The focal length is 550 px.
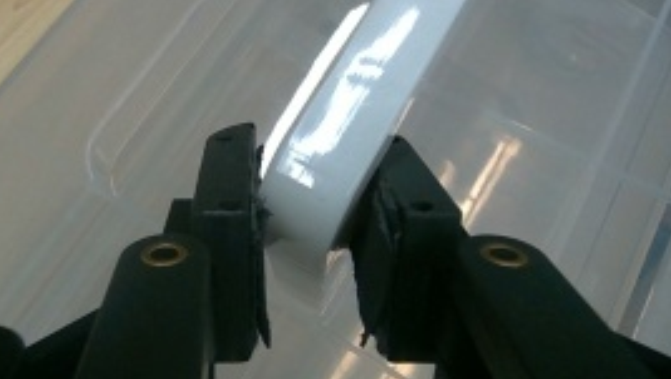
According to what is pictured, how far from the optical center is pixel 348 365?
30.9 cm

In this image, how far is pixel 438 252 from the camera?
0.085m

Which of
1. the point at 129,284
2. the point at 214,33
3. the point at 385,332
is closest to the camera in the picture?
the point at 129,284

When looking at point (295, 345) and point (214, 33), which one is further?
point (214, 33)

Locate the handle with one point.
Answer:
(410, 16)

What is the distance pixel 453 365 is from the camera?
0.083 meters

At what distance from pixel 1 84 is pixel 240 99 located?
141 mm

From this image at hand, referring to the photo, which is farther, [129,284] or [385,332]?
[385,332]

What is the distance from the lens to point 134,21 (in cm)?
32.5

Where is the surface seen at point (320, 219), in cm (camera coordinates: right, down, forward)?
(-0.3, 0.5, 9.4)

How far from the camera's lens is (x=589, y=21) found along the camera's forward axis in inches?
15.39

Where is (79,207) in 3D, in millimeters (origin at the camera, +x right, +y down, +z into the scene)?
(-144, 10, 291)

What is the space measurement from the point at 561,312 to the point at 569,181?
0.315 m

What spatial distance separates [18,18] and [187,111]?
118 millimetres

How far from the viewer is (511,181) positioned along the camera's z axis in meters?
0.351

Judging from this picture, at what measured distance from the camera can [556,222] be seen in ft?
1.158

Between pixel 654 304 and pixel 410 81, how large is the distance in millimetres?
320

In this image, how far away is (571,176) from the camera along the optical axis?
1.184 feet
